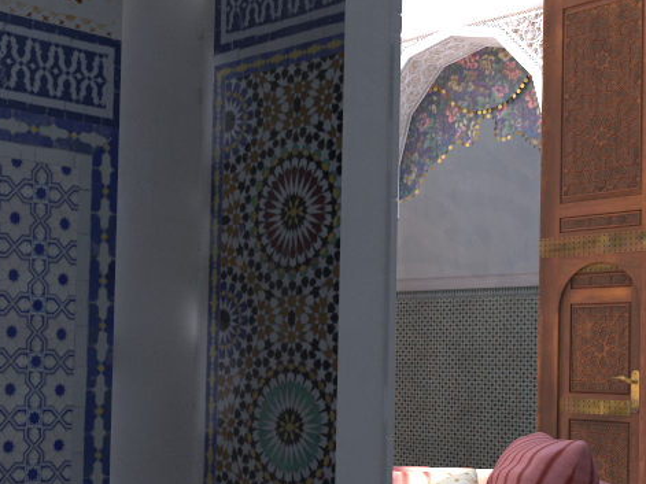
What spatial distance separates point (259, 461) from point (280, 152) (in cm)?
34

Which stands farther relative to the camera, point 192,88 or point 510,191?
point 510,191

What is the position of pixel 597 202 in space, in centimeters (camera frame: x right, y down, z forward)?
(106, -15, 482)

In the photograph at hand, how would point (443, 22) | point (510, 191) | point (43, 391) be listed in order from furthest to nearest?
point (510, 191)
point (443, 22)
point (43, 391)

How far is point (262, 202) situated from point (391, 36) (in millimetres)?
243

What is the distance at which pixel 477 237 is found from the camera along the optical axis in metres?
8.18

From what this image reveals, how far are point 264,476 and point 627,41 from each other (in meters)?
3.85

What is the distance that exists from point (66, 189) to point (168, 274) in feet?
0.56

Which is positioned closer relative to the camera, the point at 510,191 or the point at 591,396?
the point at 591,396

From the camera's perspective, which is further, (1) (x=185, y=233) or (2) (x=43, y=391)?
(1) (x=185, y=233)

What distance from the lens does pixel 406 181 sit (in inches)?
236

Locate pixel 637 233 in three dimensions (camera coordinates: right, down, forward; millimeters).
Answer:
(1174, -25, 4671)

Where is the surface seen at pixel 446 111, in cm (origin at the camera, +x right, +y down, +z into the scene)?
(58, -62, 589)

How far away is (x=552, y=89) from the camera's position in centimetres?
504

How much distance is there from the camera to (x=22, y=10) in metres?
1.22

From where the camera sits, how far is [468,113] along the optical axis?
5.78m

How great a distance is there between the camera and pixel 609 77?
4.84 meters

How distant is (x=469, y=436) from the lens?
8065 mm

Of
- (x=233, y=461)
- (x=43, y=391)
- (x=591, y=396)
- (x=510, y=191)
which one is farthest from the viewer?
(x=510, y=191)

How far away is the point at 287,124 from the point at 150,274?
23cm

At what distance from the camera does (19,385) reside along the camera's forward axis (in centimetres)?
119

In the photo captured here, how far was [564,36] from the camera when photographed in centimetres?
503

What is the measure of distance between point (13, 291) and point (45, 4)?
0.99 ft
